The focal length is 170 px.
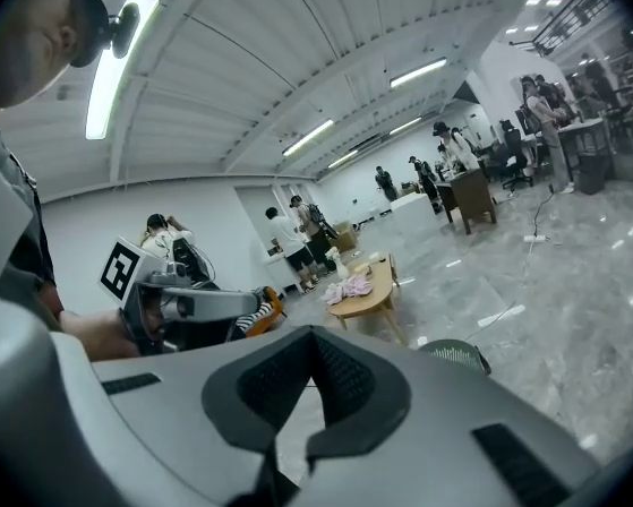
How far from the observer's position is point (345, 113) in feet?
10.259

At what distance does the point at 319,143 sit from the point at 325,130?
33.0cm

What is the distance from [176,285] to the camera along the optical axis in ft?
0.618

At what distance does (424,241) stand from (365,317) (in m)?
1.716

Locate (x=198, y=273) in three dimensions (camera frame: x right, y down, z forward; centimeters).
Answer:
(-103.0, 18.4, 133.3)

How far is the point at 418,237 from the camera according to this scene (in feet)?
9.170

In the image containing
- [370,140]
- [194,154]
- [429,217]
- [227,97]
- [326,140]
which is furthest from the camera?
[370,140]

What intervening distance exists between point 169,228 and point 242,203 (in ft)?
7.432

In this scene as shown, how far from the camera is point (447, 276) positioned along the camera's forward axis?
147.6cm

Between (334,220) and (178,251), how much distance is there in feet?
15.071

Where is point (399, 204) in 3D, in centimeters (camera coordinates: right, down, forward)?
(175.5, -103.0, 334.7)

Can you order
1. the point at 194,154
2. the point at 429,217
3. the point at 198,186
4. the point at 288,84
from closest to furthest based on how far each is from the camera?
the point at 288,84 → the point at 194,154 → the point at 198,186 → the point at 429,217

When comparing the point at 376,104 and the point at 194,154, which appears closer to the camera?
the point at 194,154

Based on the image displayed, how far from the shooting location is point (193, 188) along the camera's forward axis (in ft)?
7.946

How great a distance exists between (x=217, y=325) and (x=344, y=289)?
3.659ft

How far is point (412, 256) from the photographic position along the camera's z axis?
2.297 m

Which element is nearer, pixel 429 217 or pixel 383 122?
pixel 429 217

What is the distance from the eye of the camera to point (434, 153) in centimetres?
402.8

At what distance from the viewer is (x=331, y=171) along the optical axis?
484.2 centimetres

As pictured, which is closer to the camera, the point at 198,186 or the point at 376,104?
the point at 198,186

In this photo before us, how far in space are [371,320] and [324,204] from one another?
4341 mm

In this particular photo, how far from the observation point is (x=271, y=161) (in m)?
3.969

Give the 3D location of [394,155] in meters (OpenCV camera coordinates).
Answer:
(2.301, -2.845, 4.332)
